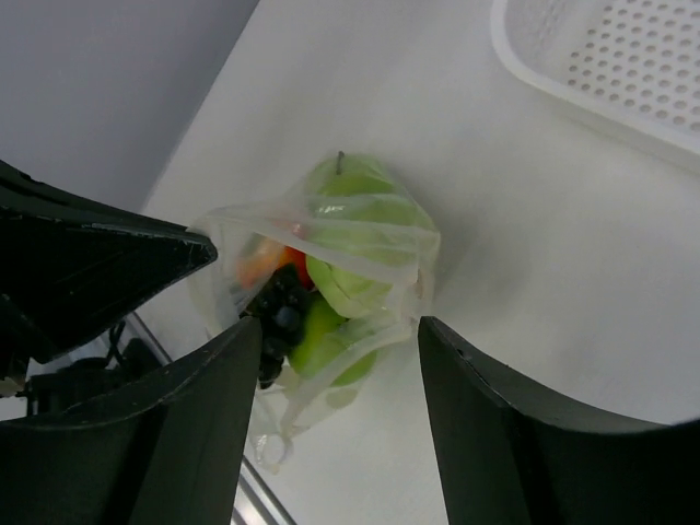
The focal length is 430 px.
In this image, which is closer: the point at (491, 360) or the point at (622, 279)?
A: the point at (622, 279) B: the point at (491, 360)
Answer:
B
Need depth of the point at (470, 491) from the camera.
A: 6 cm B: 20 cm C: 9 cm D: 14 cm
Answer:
C
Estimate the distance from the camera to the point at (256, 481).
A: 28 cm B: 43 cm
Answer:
B
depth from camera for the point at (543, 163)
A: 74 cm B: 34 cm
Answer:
B
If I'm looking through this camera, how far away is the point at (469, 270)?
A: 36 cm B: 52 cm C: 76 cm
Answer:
A
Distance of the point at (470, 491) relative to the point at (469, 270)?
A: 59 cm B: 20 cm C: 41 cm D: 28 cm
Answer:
D
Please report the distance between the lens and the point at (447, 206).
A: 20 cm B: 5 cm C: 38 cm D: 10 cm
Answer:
C
